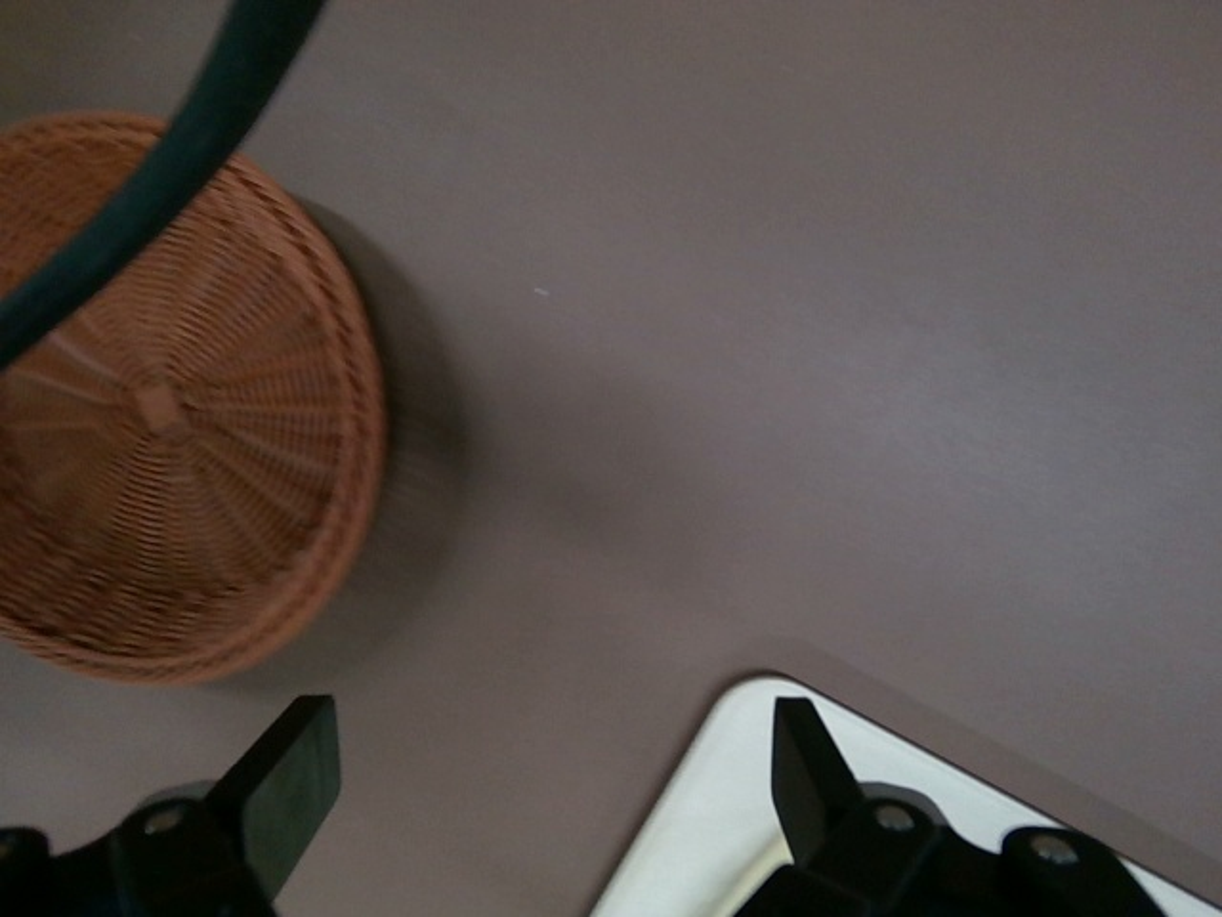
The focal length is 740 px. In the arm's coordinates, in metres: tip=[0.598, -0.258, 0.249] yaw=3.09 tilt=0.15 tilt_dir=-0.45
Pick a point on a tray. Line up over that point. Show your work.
Tray: at (718, 820)
Spot straight below the gripper: (654, 516)
Error right in the image ≈ 0.036 m
Error up in the image ≈ -0.174 m
Image right, in the arm's axes = (cos(yaw), sin(yaw)) = (cos(3.09), sin(3.09)) = (-0.999, 0.052)
Image up, in the arm's axes = (-sin(yaw), cos(yaw)) = (-0.052, -0.999)
Move = error right × image right + error up × image up = 0.036 × (-0.999, 0.052) + (-0.174) × (-0.052, -0.999) = (-0.027, 0.176) m
New position = tip + move = (0.598, -0.258) + (-0.027, 0.176) = (0.571, -0.082) m
Distance to move = √((-0.027)² + 0.176²) = 0.178 m
Lined up already (within 0.02 m)? 0.178 ≥ 0.02, so no
